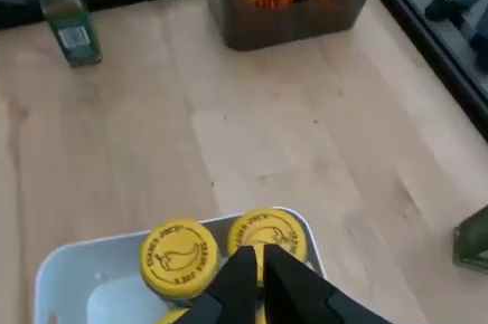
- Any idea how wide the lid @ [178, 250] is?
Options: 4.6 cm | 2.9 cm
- 4.6 cm
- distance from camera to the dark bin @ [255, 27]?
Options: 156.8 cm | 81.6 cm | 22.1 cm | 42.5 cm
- 42.5 cm
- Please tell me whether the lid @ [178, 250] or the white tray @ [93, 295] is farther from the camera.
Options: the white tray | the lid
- the white tray
